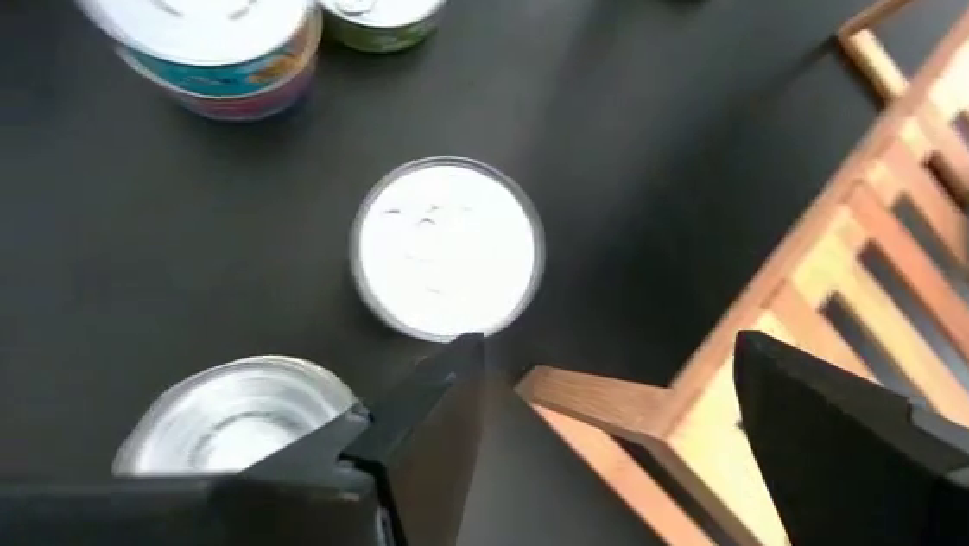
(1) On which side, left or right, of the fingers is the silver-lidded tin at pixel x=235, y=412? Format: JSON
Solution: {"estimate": "left"}
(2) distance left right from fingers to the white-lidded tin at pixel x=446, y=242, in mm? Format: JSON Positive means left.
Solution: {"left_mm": 58}
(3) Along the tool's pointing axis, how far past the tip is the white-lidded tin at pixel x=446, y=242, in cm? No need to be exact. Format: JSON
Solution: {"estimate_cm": 15}
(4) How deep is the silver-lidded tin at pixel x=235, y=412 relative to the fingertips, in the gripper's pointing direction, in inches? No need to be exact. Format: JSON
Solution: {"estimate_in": 3}
